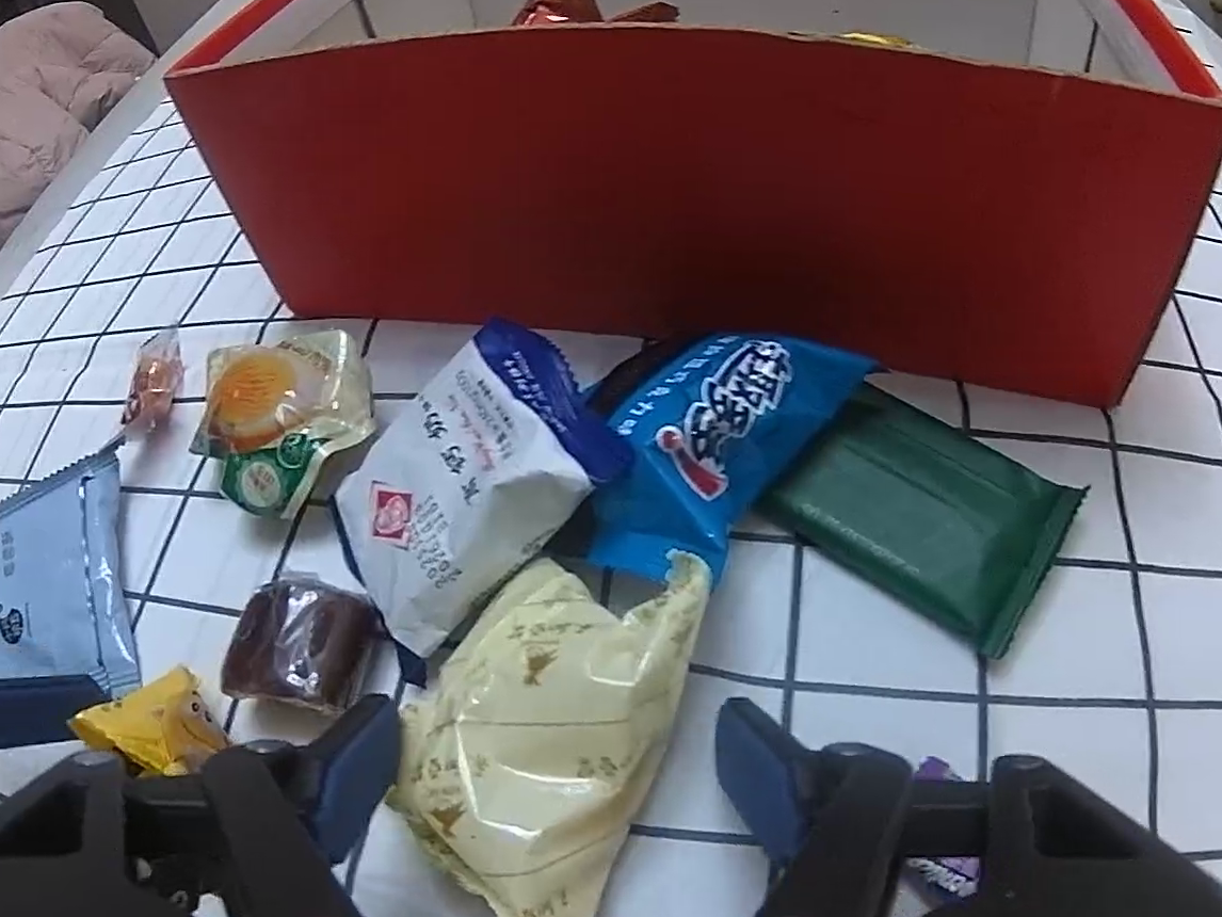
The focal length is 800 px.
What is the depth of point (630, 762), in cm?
14.7
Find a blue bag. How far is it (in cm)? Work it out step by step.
Location: (718, 441)
Opposite edges: (605, 570), (781, 336)
Size in the image = sqrt((781 - 605)**2 + (570 - 336)**2) = 293 px
Physical size ~ 6.9 cm
Depth = focal length * physical size / size in the image = 800 * 6.9 / 293 = 18.8 cm
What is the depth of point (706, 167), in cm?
17.2
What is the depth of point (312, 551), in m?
0.222
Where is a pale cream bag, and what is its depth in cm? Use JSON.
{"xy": [547, 740], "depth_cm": 14.6}
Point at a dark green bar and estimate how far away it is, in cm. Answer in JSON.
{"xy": [920, 511], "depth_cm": 18.2}
